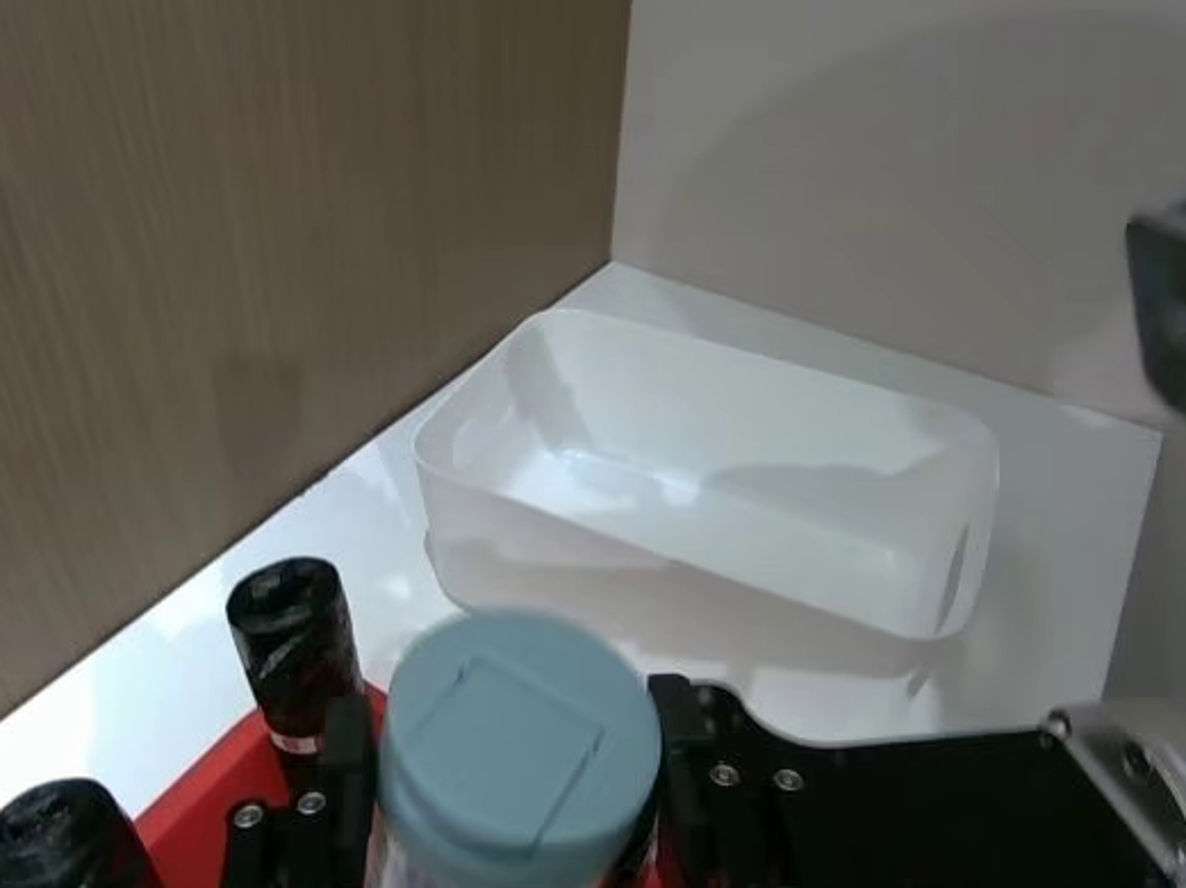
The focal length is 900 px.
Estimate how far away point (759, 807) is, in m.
0.16
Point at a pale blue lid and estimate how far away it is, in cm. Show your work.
Position in the image: (520, 743)
Edge pixels: (382, 733), (654, 780)
Span in the image = √((654 − 382)² + (780 − 733)²) = 276 px
Physical span ≈ 5.0 cm
Distance from the camera = focal length × physical span ÷ span in the image = 900 × 5.0 ÷ 276 = 16.3 cm
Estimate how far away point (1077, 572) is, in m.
0.58
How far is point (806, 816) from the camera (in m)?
0.15
